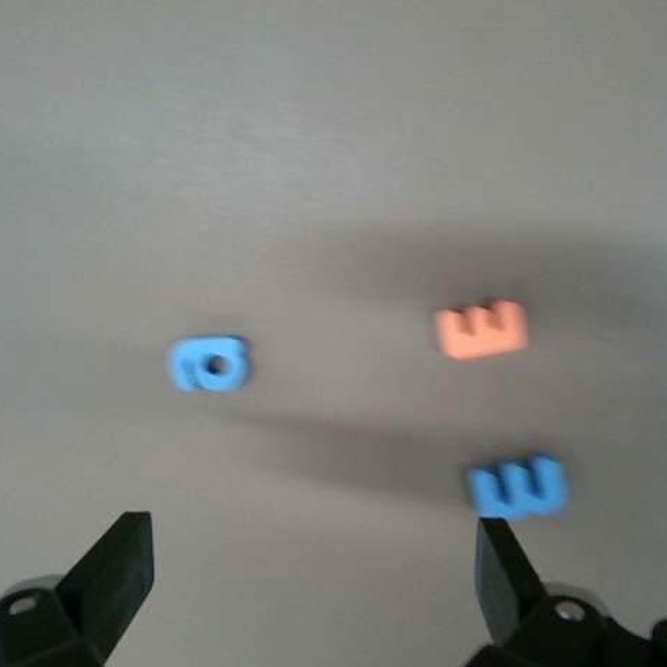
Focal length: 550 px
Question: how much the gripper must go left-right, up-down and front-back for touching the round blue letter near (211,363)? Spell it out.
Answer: left fifty-four millimetres, then up forty-one millimetres, then forward ninety-three millimetres

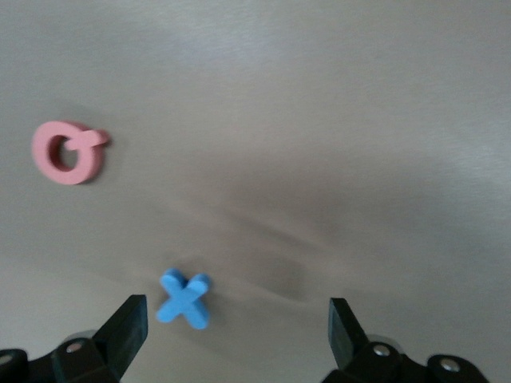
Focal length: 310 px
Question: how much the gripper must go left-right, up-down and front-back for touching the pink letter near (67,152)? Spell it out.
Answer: left ninety millimetres, then up eighty-five millimetres, then forward five millimetres

